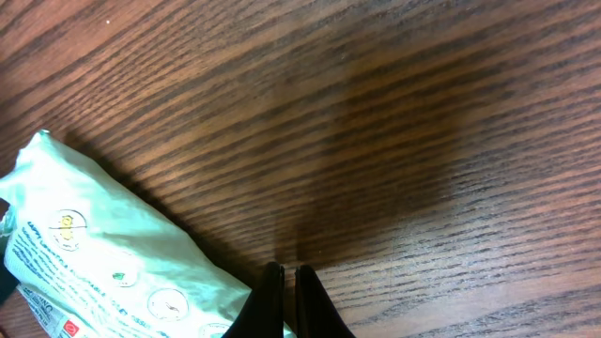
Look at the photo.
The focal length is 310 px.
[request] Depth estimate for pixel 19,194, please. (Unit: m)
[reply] around 0.095 m
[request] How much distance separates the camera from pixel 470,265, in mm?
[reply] around 88 mm
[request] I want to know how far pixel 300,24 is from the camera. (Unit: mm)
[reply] around 77 mm
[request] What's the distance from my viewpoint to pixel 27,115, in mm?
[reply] around 108 mm
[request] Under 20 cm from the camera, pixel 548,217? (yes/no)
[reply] yes
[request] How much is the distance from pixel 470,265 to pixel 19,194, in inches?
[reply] around 5.5 in
